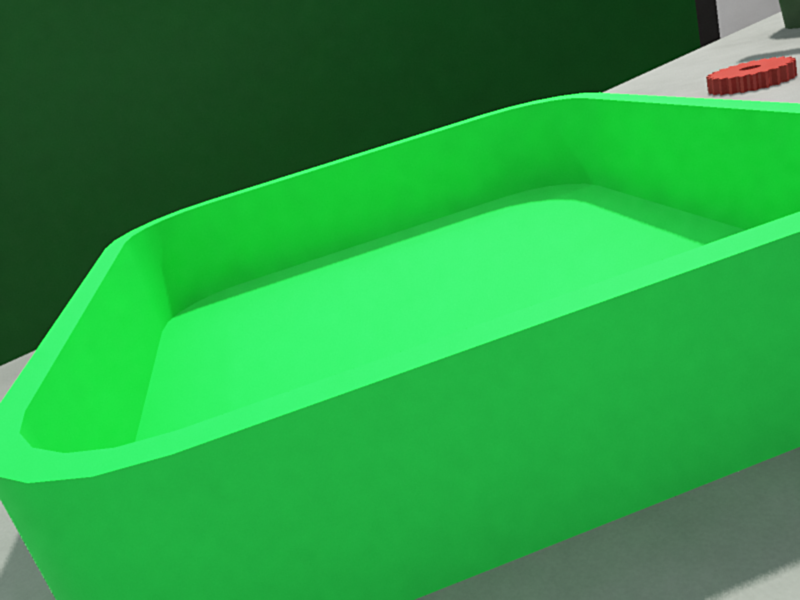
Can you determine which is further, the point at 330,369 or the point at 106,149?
the point at 106,149

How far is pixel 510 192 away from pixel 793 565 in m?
0.251

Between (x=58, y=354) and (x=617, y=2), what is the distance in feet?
3.061

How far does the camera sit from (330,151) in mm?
692

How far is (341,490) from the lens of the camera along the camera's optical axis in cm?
11.7

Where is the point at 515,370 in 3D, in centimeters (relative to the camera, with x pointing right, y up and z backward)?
(1.9, -1.1, -11.8)

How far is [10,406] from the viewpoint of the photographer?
0.147 meters

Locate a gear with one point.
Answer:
(752, 76)

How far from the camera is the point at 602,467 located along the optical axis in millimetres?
127

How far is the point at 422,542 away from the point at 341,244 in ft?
0.735

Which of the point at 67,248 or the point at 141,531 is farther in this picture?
the point at 67,248

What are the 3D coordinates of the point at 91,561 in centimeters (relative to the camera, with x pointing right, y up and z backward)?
(-4.9, -4.2, -11.7)

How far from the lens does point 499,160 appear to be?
0.340 metres

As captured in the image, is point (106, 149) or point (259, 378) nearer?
point (259, 378)

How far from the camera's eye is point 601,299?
4.65 inches

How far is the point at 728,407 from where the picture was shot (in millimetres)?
129

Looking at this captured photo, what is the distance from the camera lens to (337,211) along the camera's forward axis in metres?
0.330
